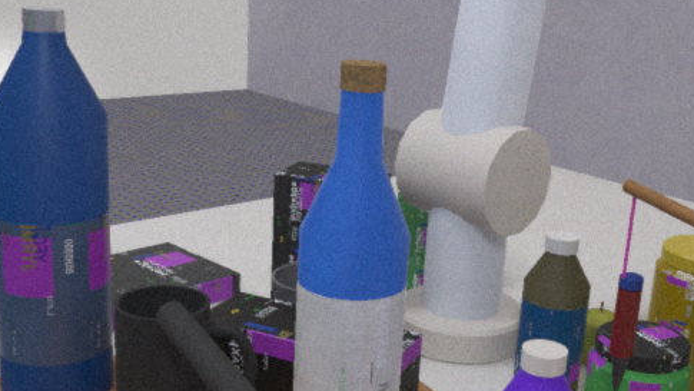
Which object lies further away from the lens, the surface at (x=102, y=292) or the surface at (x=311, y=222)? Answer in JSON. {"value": "surface at (x=102, y=292)"}
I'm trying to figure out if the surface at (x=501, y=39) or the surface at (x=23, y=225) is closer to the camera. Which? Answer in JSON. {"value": "surface at (x=23, y=225)"}
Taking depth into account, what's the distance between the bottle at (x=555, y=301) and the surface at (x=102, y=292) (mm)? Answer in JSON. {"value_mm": 375}
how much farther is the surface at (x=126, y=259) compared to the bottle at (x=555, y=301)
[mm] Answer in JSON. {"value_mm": 253}
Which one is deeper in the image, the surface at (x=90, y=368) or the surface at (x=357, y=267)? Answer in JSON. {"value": "surface at (x=90, y=368)"}
